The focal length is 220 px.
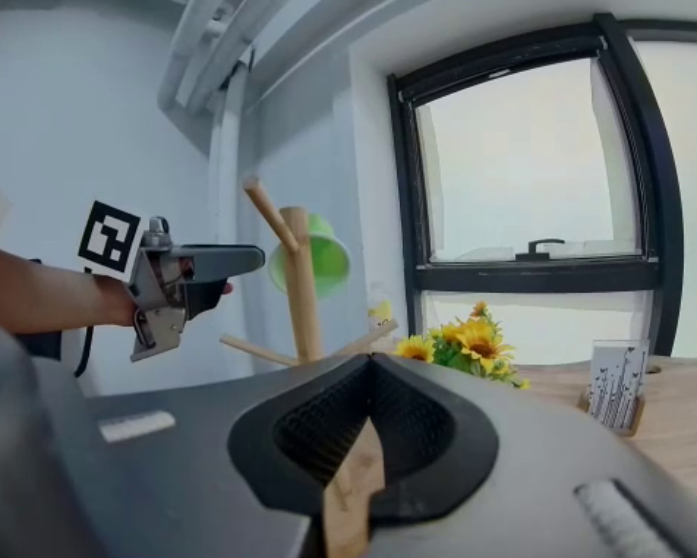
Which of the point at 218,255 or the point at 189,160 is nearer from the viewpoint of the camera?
the point at 218,255

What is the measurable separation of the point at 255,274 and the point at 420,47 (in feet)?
4.30

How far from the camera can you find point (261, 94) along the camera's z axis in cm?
98.6

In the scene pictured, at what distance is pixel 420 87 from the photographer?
0.65 meters

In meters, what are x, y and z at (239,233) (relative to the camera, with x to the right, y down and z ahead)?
(-0.625, -0.244, 1.185)

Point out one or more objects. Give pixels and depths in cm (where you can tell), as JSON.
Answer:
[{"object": "tree", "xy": [296, 292], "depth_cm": 16.1}, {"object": "cup", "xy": [315, 261]}]

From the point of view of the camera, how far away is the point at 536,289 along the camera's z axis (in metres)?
0.58

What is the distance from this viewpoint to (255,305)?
1205 mm

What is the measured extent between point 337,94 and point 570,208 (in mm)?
891

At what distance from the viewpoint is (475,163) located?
26.05 inches

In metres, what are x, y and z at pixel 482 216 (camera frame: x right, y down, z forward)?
(0.490, -0.222, 0.696)

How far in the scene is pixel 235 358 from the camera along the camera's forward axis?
103.0 cm

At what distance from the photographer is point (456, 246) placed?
791 mm

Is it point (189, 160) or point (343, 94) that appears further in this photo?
point (189, 160)

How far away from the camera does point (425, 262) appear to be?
828 millimetres

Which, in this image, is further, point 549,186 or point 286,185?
point 286,185

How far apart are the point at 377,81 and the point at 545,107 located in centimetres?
65.3

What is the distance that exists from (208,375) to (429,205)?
159.2 centimetres
